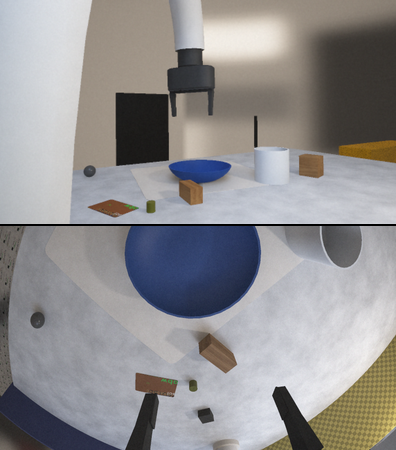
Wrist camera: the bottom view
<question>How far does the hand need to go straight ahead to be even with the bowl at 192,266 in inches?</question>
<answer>6.5 inches.</answer>
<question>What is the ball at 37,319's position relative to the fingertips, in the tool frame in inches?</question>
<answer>12.2 inches to the left, then 0.3 inches up, then 5.4 inches forward.</answer>
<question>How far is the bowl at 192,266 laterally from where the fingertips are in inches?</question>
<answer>0.7 inches to the left.</answer>
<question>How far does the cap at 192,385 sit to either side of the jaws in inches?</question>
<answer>0.8 inches to the left.</answer>
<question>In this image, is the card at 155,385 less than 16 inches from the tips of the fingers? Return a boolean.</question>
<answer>True</answer>
